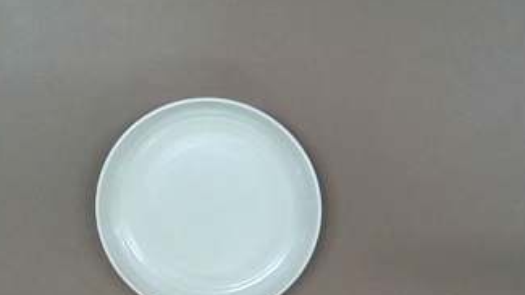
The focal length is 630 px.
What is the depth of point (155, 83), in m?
0.554
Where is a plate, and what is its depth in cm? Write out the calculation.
Location: (209, 200)
Edge pixels: (96, 207), (320, 207)
Size in the image = 320 − 96 = 224 px
True size ≈ 19.9 cm
Distance = focal length × true size / size in the image = 630 × 19.9 / 224 = 56.0 cm
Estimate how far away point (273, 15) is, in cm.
54.2
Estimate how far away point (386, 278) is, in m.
0.586
